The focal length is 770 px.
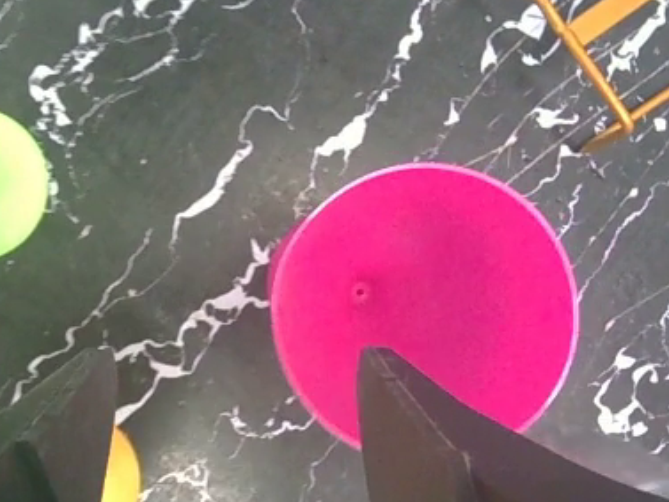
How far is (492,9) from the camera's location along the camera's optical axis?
389 millimetres

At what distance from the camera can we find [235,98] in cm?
37.2

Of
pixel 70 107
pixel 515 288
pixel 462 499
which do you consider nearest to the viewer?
pixel 462 499

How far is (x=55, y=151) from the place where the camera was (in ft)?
1.184

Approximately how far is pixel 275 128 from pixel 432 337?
14.7 cm

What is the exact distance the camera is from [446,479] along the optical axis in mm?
87

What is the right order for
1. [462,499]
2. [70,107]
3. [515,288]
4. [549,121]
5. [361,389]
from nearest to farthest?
[462,499] → [361,389] → [515,288] → [70,107] → [549,121]

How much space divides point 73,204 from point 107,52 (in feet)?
0.249

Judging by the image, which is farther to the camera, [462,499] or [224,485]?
[224,485]

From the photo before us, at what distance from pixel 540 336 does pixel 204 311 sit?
7.35 inches

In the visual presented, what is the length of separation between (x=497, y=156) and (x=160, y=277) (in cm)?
17.5

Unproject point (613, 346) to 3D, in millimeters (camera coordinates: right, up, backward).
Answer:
(135, -47, -394)

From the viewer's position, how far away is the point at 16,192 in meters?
0.356

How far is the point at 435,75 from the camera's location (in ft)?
1.262

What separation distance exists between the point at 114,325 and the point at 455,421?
289mm

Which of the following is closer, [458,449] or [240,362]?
[458,449]

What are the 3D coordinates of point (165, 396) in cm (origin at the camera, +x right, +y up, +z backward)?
(-8.2, -7.1, -36.7)

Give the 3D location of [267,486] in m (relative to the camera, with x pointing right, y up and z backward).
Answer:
(-0.034, -0.115, -0.372)

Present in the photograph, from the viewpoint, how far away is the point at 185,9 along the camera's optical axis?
0.370 m

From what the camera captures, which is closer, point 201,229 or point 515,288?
point 515,288

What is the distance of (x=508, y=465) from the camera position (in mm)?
87

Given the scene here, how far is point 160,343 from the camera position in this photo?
367 mm
